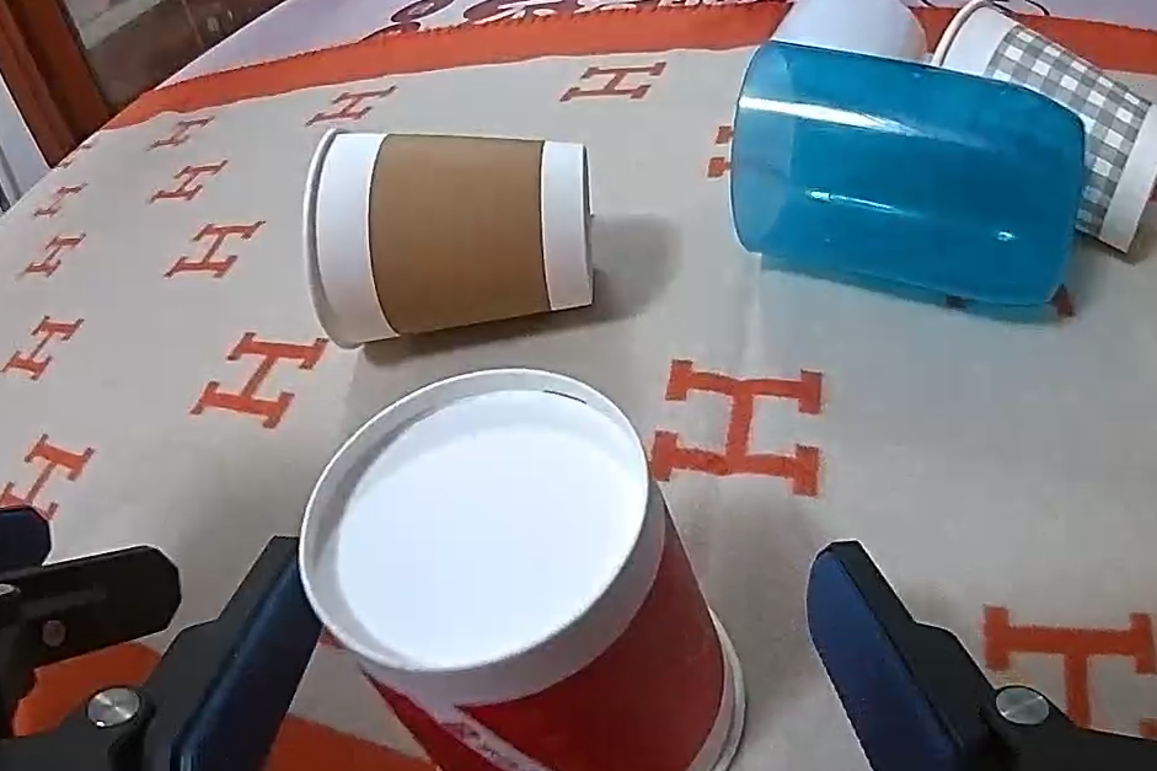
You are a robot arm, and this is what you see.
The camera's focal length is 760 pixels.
**To retreat from the white cup at pixel (851,21), should a gripper at the image's centre head right or left in the picture?**
Left.

**Two claims: the grey-checked paper cup at pixel (1115,134) is to the left of the blue translucent tumbler, or the grey-checked paper cup at pixel (1115,134) is to the right of the blue translucent tumbler, from the camera's view. Which direction appears in the true claim: right or left?**
Right.

**If the white cup at pixel (851,21) were turned to face the brown-sleeved paper cup at pixel (445,237), would it be facing to the left or right in the photo?**
Left.

**Suppose wrapping paper unrolled sideways across the frame reached the brown-sleeved paper cup at pixel (445,237) first and the blue translucent tumbler second. Which edge, right or left, did it start at?**
Left.

**Suppose a person claims the blue translucent tumbler is farther from the lens than the red cup at pixel (533,624). Is that person wrong or right?**
Right.

**Claim one: the red cup at pixel (533,624) sits left of the grey-checked paper cup at pixel (1115,134). Claim two: the red cup at pixel (533,624) sits right of the grey-checked paper cup at pixel (1115,134). Which claim is true, the first claim or the second claim?**
The first claim.

